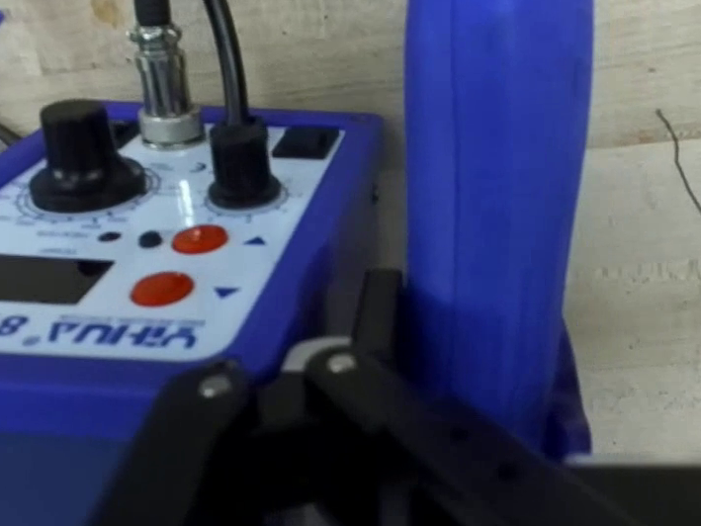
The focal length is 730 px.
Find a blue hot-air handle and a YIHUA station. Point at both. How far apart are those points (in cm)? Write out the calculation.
Blue hot-air handle: pixel (499, 155), depth ≈ 13.4 cm
YIHUA station: pixel (79, 326), depth ≈ 13.5 cm
Offset in the image plane ≈ 8.4 cm
Depth offset = 13.5 − 13.4 = 0.1 cm
Total distance = √(offset in the image plane² + depth offset²) = √(8.4² + 0.1²) = 8.4 cm
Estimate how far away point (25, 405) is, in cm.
12.1
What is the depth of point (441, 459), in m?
0.087
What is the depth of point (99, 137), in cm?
17.4
